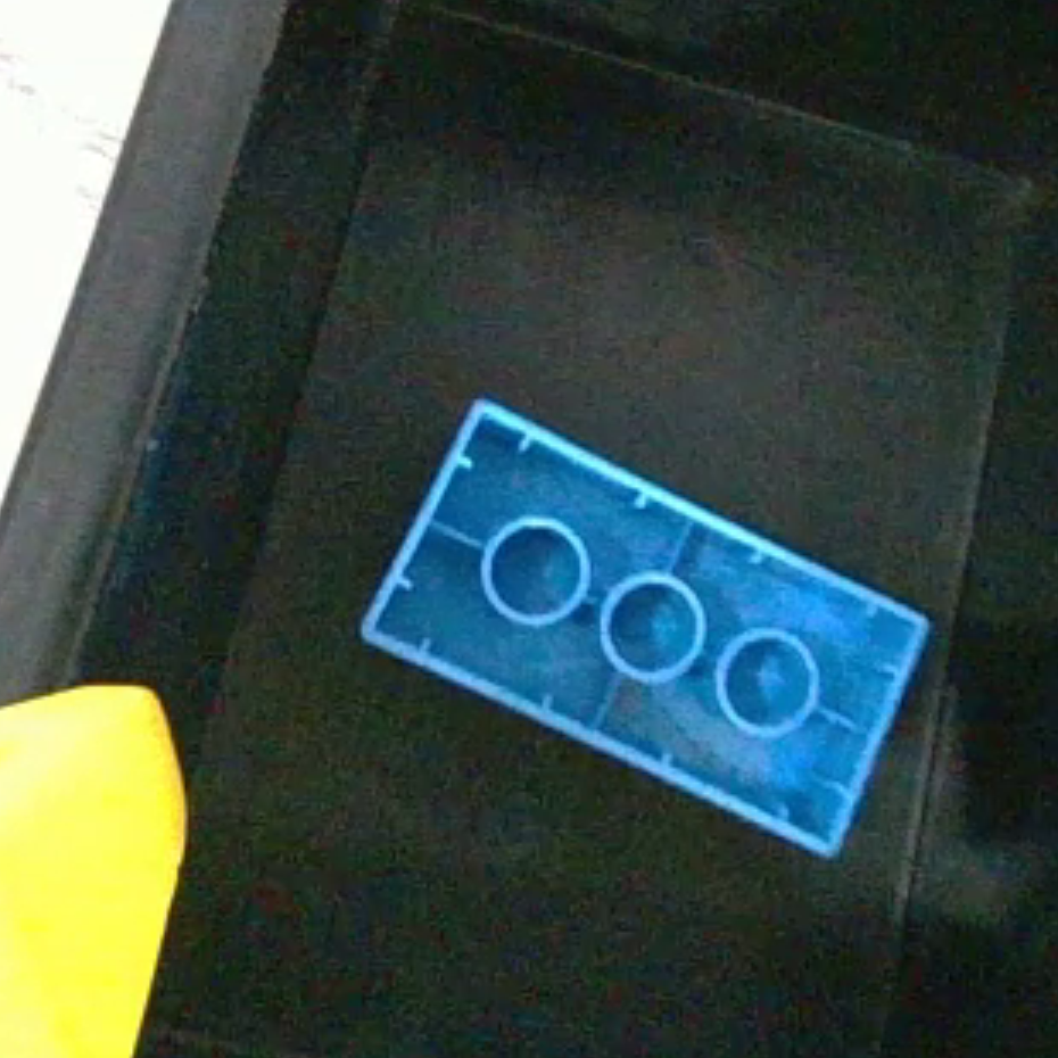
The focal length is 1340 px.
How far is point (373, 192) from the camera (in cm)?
18.9
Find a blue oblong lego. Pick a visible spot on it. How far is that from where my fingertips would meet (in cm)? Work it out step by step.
Where the fingertips would meet: at (684, 769), depth ≈ 9.5 cm
Blue oblong lego: at (564, 588), depth ≈ 16.7 cm
Ahead = object depth - fingertip depth = 16.7 - 9.5 = 7.2 cm
Right of the fingertips ≈ -1.4 cm
Down from the fingertips ≈ 0.0 cm
Total distance = sqrt(ahead^2 + right^2 + down^2) = sqrt(7.2^2 + (-1.4)^2 + 0.0^2) = 7.3 cm
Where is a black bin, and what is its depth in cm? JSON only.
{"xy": [899, 134], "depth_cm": 20.4}
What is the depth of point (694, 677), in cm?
16.8
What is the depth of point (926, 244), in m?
0.205
